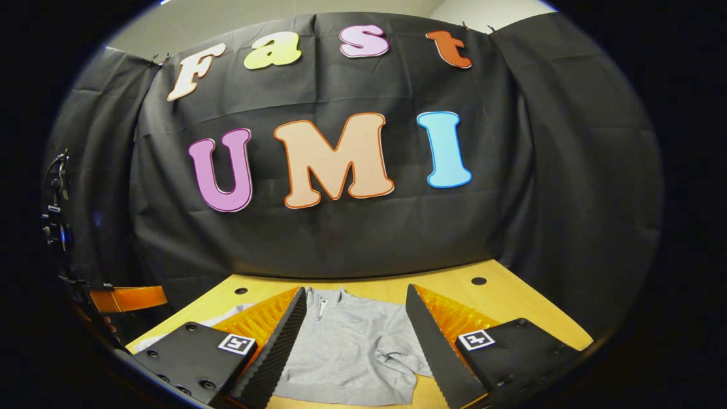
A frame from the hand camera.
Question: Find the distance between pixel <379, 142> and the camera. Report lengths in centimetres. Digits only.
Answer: 65.3

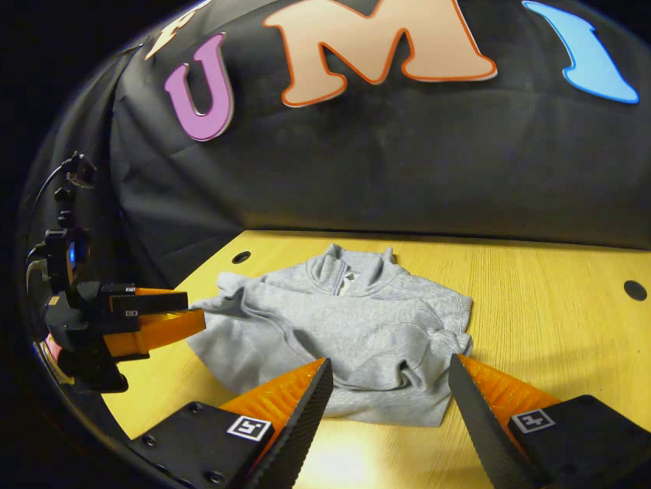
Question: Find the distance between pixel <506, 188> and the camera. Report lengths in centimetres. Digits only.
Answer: 31.7

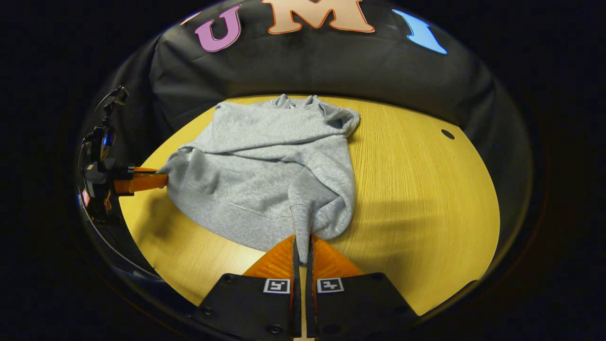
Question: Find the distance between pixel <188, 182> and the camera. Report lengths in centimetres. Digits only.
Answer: 20.8

